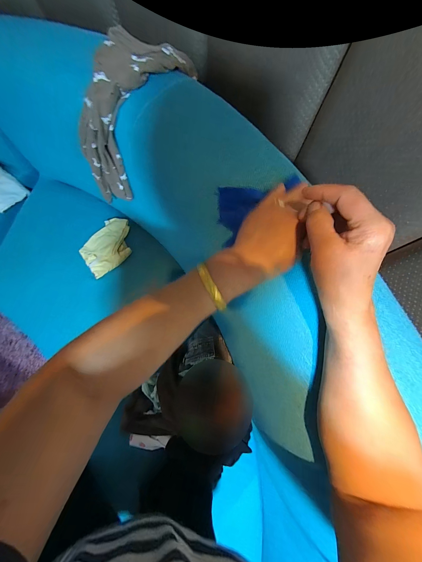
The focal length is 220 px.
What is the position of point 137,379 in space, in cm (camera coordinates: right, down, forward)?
(-8.0, 10.7, 24.3)

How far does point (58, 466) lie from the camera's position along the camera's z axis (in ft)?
0.579

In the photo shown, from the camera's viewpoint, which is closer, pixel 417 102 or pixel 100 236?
pixel 417 102

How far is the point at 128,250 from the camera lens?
2.629 feet

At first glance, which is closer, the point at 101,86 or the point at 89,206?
the point at 101,86

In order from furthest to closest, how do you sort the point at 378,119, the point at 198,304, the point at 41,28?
the point at 41,28, the point at 378,119, the point at 198,304

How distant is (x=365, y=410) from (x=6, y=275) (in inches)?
48.51

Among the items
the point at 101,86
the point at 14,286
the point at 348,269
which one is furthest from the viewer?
the point at 14,286

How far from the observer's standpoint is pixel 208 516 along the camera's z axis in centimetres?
54.7

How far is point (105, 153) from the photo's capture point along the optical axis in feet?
1.586

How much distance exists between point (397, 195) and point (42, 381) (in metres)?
0.505

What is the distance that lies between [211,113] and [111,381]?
18.24 inches

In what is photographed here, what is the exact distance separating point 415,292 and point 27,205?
127.6 cm

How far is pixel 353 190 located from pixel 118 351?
0.266 m

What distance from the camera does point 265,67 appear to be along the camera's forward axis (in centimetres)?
41.8

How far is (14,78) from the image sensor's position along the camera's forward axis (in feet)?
2.332

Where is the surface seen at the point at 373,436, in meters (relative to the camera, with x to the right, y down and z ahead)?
(0.161, 0.153, 0.222)

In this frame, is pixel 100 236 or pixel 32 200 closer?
pixel 100 236

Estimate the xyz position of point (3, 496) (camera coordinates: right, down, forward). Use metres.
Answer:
(-0.134, 0.139, 0.145)

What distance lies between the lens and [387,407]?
0.758 ft

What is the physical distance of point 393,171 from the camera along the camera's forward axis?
32.3 centimetres

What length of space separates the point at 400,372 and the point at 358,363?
0.277ft

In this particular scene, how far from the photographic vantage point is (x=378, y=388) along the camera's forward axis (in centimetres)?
23.0
